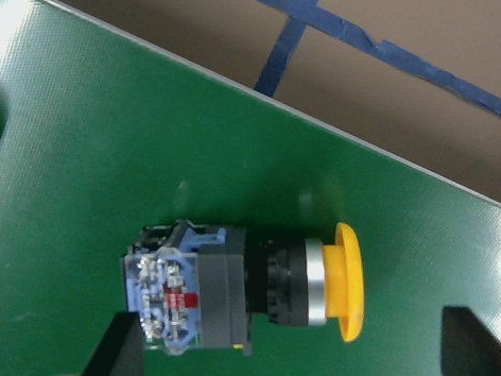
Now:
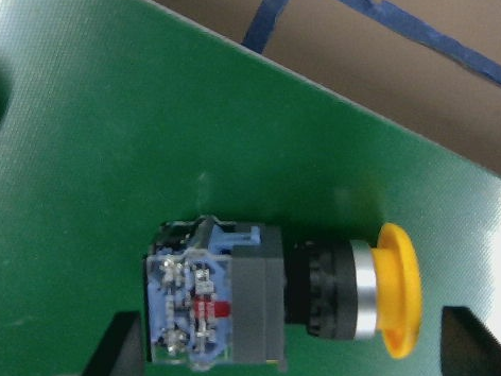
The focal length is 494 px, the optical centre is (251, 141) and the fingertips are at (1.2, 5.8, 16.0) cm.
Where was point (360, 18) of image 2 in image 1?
[363, 56]
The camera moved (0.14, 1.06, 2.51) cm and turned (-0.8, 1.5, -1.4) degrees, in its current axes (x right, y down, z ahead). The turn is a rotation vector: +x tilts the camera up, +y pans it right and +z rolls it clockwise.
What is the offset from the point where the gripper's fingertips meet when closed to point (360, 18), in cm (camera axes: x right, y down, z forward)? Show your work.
In image 1: (363, 56)
Lens distortion: small
Corrected for the turn = (363, 56) rotated by (0.8, -1.5, 1.4) degrees = (352, 52)
Shift in y = 52 - 18 = 34 px
Pixels from centre = 52 - 141 = -89 px
Depth = (focal length * move down - pixels from centre * move ahead) / shift = (494 * 1.06 - (-89) * 2.51) / 34 = (523.64 - (-223.39)) / 34 = 747.03 / 34 = 22.0 cm
Right of the camera = (x - centre x) * depth / focal length = (360 - 251) * 22.0 / 494 = 4.9 cm
Down from the camera = (y - centre y) * depth / focal length = (18 - 141) * 22.0 / 494 = -5.5 cm
From the fingertips = (right, down, depth) - fingertips = (4.9, -5.5, 22.0) - (1.2, 5.8, 16.0) = (3.7, -11.3, 6.0) cm
Between the fingers? no
